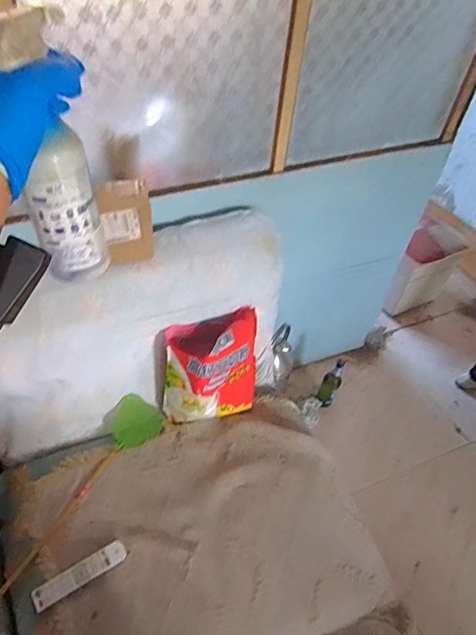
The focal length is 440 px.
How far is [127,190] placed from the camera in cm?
94.6

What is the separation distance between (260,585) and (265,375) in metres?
0.620

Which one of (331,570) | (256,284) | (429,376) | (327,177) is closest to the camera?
(331,570)

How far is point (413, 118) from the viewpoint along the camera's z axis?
139.1 centimetres

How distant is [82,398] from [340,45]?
1.083 metres

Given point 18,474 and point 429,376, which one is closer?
point 18,474

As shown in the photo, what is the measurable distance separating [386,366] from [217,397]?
117.4 centimetres

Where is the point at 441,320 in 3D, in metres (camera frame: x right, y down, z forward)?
(1.034, 0.030, 2.346)

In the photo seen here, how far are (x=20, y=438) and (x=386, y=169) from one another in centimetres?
134.1

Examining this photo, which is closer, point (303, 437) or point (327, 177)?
point (303, 437)

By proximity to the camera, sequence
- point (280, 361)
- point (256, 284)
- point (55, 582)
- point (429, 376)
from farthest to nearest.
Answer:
1. point (429, 376)
2. point (280, 361)
3. point (256, 284)
4. point (55, 582)

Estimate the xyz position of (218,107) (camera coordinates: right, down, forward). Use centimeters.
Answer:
(-5.1, -49.1, 110.8)

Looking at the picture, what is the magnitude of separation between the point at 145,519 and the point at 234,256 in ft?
2.222

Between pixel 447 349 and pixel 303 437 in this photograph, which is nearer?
pixel 303 437

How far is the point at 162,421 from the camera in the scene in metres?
1.222

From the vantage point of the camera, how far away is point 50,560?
3.037 ft

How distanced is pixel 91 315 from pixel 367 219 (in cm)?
102.6

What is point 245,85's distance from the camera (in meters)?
1.098

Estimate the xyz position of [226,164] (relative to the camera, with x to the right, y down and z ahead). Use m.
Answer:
(-0.035, -0.392, 1.202)

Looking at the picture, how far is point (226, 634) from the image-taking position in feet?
2.830

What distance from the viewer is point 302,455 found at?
3.873 feet

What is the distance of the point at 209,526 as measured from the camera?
3.350 feet

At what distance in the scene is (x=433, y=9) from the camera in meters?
1.195
